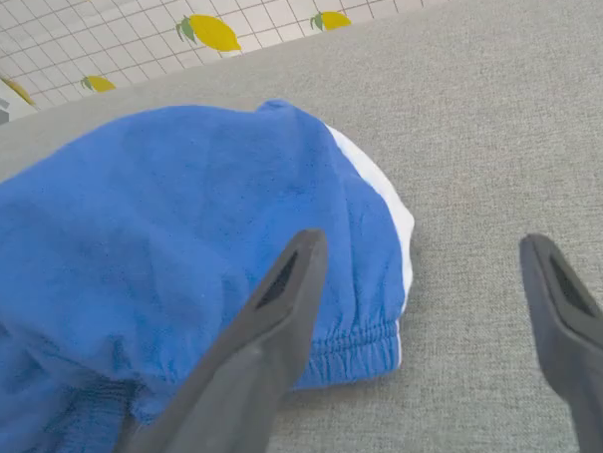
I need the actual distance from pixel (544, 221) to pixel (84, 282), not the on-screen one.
168 millimeters
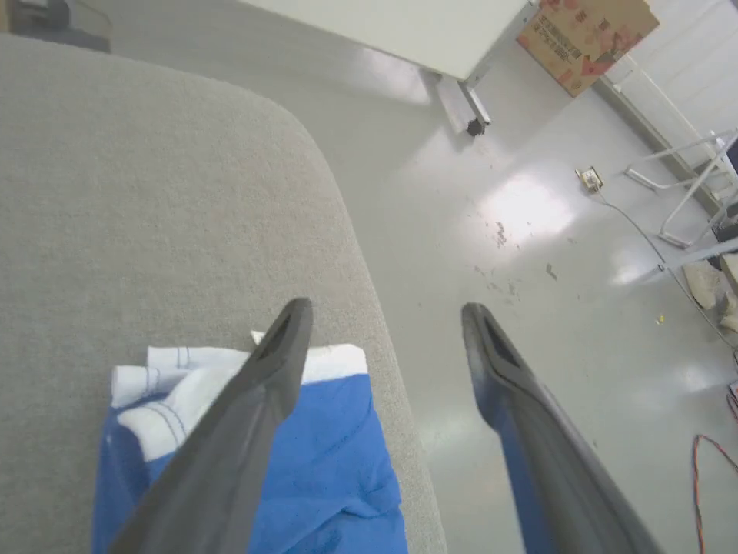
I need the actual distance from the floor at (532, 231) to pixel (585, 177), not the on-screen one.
624 millimeters
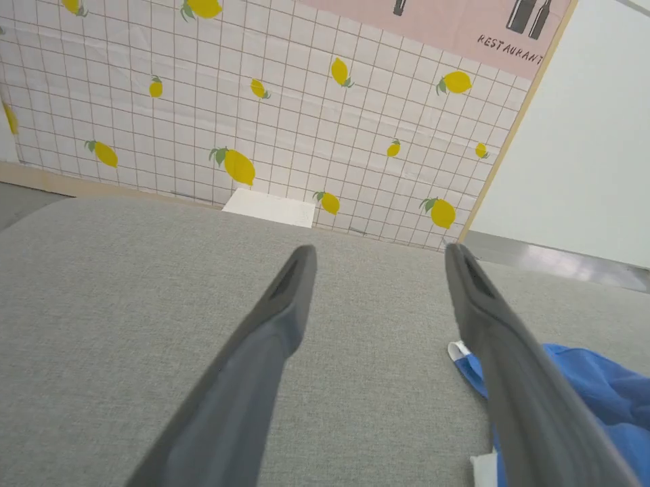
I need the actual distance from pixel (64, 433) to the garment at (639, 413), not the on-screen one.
384 millimeters
